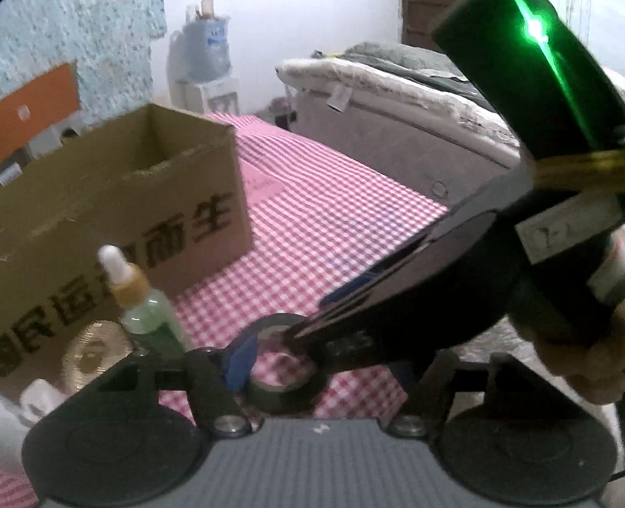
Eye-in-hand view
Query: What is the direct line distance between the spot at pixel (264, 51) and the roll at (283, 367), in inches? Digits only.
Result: 86.1
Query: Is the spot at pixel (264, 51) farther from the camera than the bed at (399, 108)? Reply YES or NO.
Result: YES
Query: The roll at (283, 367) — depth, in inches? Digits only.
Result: 7.4
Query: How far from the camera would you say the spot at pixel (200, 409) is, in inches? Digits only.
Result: 2.6
